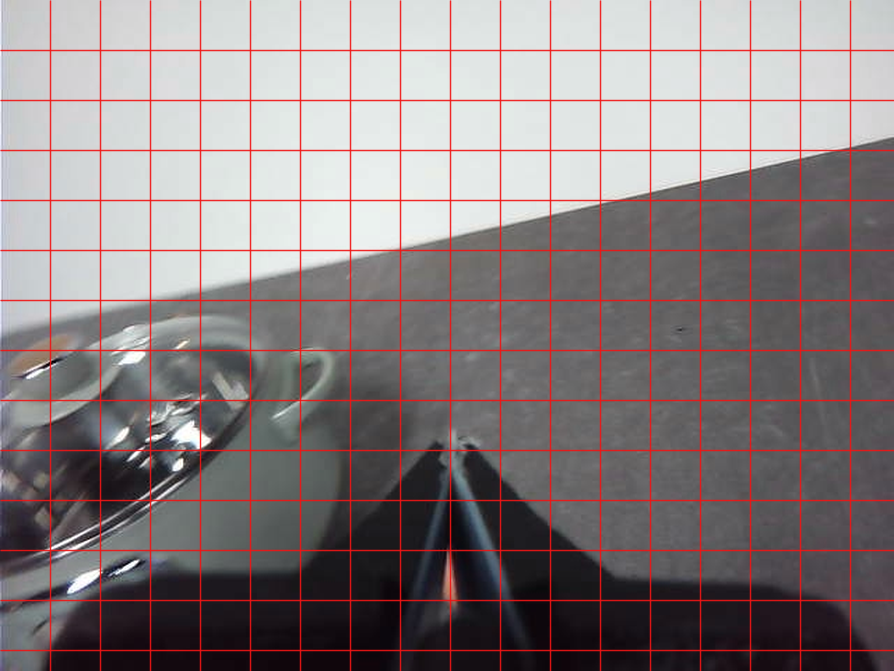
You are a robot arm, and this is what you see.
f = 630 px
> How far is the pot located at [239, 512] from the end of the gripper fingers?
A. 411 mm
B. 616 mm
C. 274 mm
C
